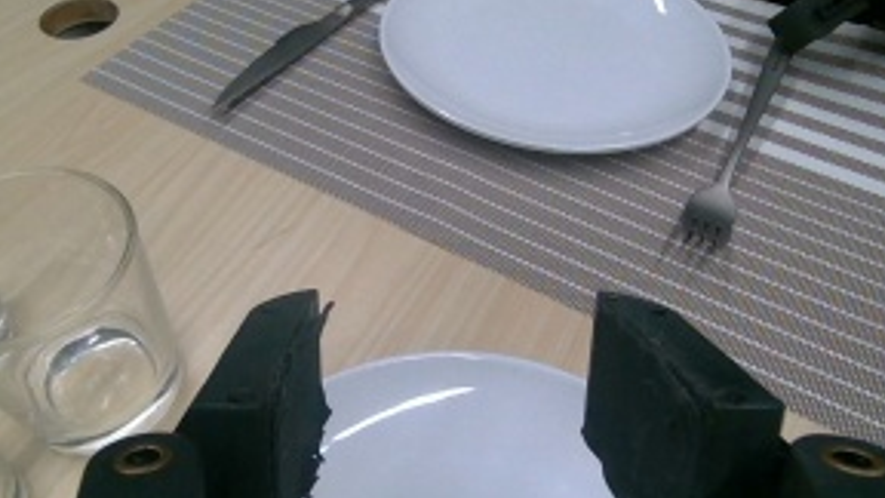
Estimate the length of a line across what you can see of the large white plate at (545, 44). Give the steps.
Physical size ≈ 19.7 cm
Edge pixels: (385, 21), (725, 78)
Size in the image = √((725 - 385)² + (78 - 21)²) = 345 px
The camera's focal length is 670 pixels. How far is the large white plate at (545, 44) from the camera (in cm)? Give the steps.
Depth = focal length × physical size / size in the image = 670 × 19.7 / 345 = 38.3 cm
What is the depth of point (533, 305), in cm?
29.9
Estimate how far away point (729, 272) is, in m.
0.31
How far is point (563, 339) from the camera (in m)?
0.29
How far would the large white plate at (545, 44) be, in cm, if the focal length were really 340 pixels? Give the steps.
Depth = focal length × physical size / size in the image = 340 × 19.7 / 345 = 19.4 cm
